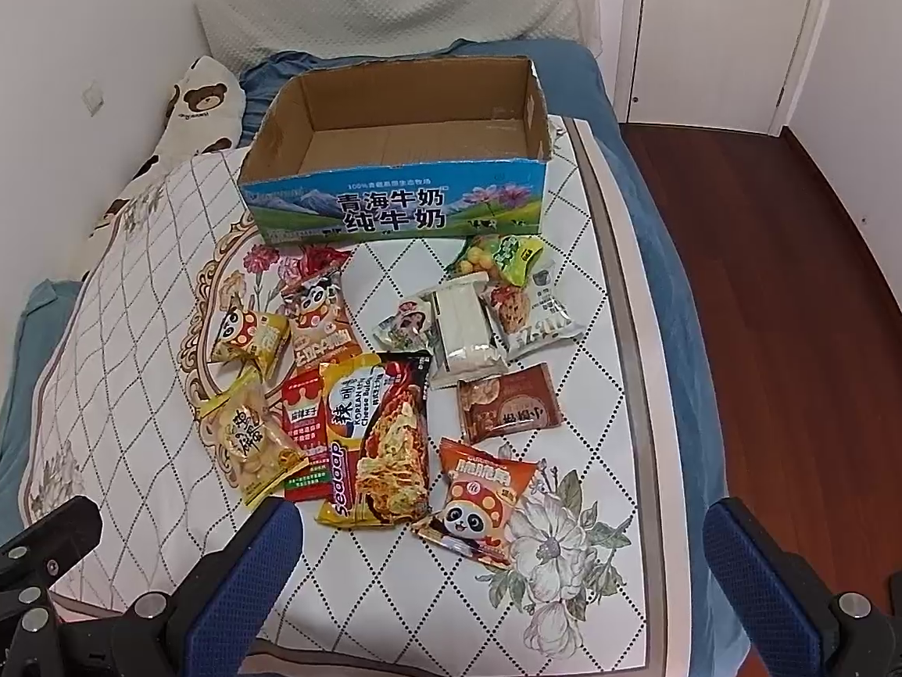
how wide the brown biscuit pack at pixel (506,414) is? Looks like 5.7 cm.
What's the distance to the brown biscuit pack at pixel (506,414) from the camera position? It's about 45.3 cm away.
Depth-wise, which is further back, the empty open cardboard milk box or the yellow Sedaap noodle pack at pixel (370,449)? The empty open cardboard milk box, by depth.
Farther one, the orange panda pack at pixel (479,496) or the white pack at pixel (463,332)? The white pack is further.
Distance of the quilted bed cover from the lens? The depth is 52.4 cm.
